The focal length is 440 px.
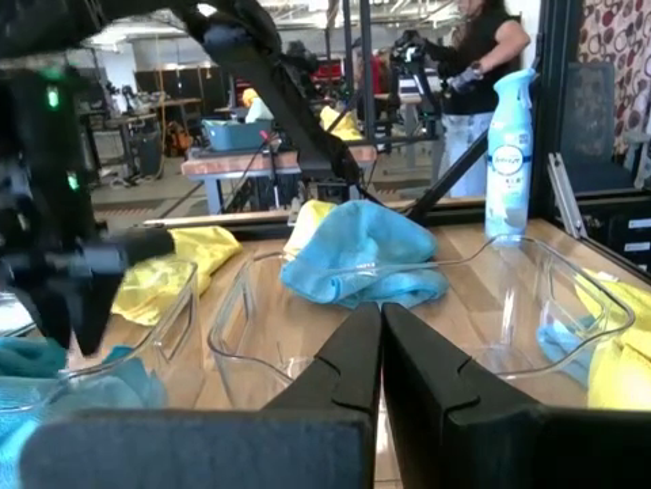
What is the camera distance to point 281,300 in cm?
53.4

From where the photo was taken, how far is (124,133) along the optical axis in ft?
13.808

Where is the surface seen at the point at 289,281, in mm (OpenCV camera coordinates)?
(-42, 44, 520)

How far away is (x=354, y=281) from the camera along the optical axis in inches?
19.44

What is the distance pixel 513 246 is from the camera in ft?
2.080

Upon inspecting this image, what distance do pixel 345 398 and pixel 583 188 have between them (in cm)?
87.0

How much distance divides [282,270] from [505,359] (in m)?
0.266

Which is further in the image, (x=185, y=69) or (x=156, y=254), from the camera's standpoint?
(x=185, y=69)

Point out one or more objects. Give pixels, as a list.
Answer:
- person [483,56]

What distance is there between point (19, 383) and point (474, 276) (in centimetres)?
47.1

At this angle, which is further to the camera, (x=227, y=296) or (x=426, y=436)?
(x=227, y=296)

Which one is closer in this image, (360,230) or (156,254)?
(156,254)

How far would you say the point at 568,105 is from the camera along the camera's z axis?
728 mm

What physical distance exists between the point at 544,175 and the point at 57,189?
2.266ft

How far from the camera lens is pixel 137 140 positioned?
4.239m

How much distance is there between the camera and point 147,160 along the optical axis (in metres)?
4.291

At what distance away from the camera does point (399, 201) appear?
83.2 centimetres

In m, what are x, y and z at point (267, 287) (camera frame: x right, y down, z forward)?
(-0.075, 0.056, 0.577)
